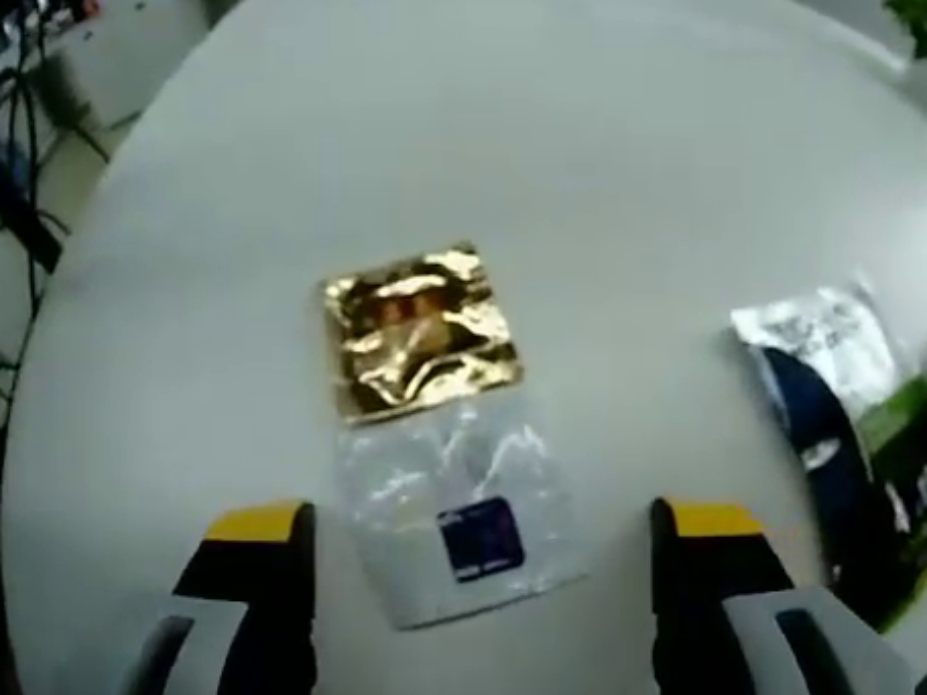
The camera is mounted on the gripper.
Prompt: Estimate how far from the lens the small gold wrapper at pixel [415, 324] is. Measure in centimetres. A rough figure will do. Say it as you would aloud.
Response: Fifteen centimetres

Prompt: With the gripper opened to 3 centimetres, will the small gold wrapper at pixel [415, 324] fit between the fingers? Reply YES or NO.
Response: NO

